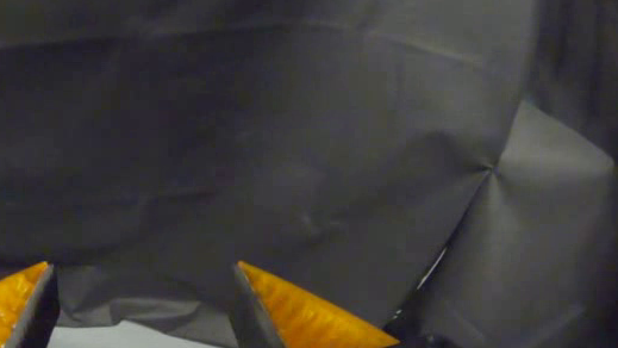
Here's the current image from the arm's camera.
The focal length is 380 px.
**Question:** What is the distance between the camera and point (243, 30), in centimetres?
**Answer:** around 39.9 centimetres

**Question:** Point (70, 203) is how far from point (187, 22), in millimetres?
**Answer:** around 345 millimetres

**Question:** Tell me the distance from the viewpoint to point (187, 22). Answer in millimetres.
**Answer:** around 367 millimetres

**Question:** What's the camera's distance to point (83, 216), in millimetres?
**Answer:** around 503 millimetres

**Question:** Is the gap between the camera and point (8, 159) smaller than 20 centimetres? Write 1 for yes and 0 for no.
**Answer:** 0

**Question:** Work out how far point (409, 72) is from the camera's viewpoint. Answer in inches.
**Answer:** around 18.7 inches

